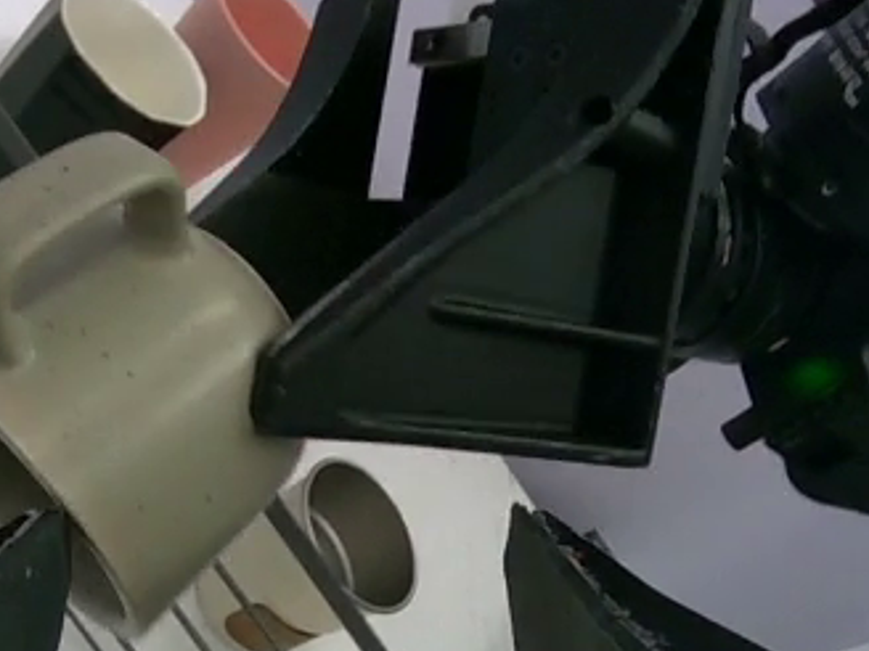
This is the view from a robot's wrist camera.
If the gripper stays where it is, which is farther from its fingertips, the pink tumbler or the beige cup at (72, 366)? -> The pink tumbler
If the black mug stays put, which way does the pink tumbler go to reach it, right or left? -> Left
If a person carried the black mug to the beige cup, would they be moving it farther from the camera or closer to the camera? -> Closer
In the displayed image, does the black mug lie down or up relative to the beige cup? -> Up
